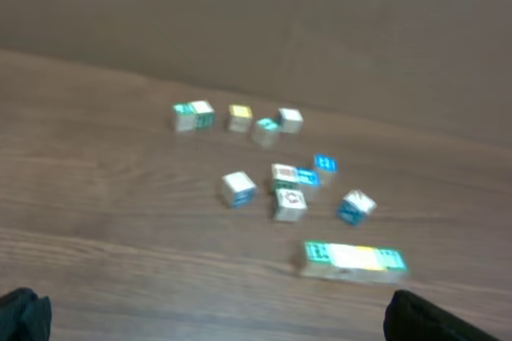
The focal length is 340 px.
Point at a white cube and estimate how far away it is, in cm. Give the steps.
Pixel: (291, 203)
Opposite edges: (289, 220), (292, 189)
Apparent size = √((292 - 289)² + (220 - 189)²) = 31 px
Real size ≈ 4.0 cm
Depth = focal length × real size / apparent size = 340 × 4.0 / 31 = 43.9 cm
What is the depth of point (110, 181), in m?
0.430
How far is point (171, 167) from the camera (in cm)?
46.9
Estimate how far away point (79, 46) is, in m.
0.617
